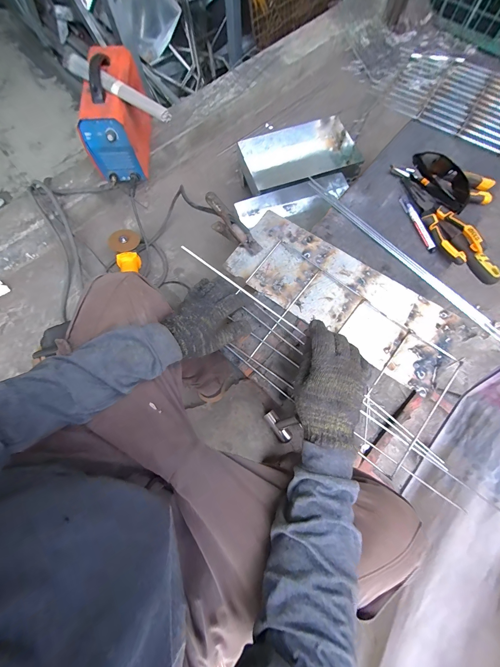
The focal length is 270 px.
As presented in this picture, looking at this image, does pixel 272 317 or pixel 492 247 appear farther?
pixel 492 247

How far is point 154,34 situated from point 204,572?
228.5cm

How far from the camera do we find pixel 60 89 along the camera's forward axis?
1681mm

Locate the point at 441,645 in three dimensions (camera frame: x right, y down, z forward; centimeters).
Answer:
(32.8, 53.2, 46.8)

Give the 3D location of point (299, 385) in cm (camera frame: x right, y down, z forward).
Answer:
(6.5, 6.8, 35.5)

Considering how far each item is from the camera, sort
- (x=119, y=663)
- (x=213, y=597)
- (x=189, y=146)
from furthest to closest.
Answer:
1. (x=189, y=146)
2. (x=213, y=597)
3. (x=119, y=663)

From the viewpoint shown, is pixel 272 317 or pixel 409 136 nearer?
pixel 272 317

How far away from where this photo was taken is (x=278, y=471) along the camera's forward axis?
1.256 ft

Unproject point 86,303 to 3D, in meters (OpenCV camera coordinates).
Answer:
(-0.261, -0.048, 0.438)

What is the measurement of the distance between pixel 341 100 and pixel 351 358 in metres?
1.360

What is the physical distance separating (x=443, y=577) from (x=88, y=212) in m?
1.416

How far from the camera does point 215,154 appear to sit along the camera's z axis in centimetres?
112.1

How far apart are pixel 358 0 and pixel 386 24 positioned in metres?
0.163

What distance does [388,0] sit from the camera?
1194mm

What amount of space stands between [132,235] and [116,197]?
0.223 metres

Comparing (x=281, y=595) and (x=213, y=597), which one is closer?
(x=281, y=595)

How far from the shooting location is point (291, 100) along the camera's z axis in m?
1.214

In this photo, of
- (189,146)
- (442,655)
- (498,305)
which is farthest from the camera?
(189,146)

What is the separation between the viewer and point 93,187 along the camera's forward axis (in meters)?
0.941

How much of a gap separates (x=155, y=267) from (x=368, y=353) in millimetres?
794

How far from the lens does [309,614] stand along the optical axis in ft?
0.843

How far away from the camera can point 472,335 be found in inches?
35.32

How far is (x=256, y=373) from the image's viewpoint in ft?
1.547
